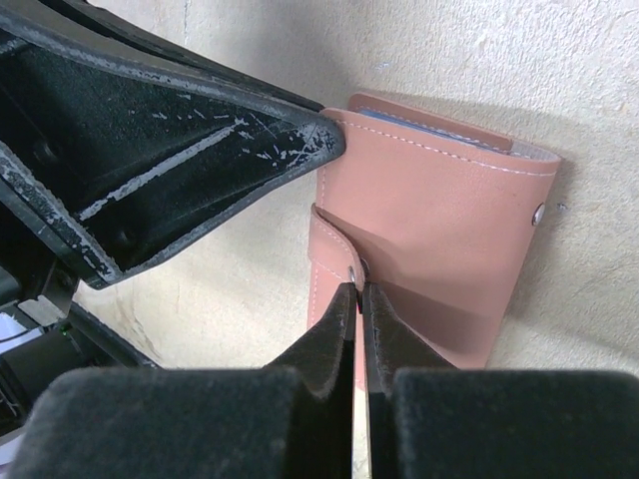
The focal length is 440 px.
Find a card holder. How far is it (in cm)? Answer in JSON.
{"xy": [431, 194], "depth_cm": 13.2}
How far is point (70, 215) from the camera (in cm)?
11.1
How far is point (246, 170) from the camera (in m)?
0.135
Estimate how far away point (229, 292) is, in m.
0.252
